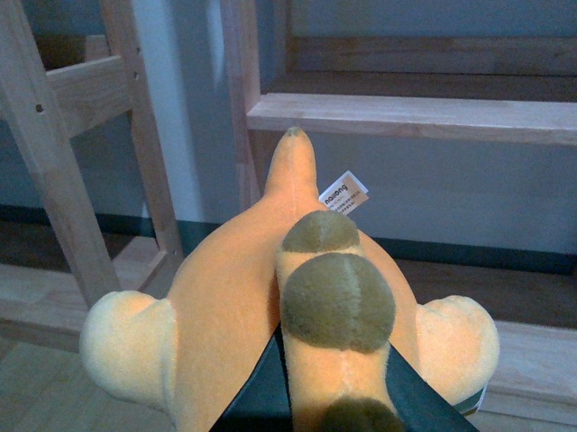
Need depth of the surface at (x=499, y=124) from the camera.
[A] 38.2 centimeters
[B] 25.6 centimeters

[A] 38.2 centimeters

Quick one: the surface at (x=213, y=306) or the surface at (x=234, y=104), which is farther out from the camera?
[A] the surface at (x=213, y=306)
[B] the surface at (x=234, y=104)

[B] the surface at (x=234, y=104)

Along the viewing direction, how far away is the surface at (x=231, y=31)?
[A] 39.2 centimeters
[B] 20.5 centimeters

[A] 39.2 centimeters

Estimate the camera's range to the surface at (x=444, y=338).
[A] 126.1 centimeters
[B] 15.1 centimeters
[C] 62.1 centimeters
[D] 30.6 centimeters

[B] 15.1 centimeters

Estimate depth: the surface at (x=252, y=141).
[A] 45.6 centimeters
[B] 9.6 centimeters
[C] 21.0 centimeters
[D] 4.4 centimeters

[A] 45.6 centimeters

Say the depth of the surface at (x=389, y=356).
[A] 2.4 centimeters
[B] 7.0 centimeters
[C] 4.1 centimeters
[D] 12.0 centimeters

[B] 7.0 centimeters

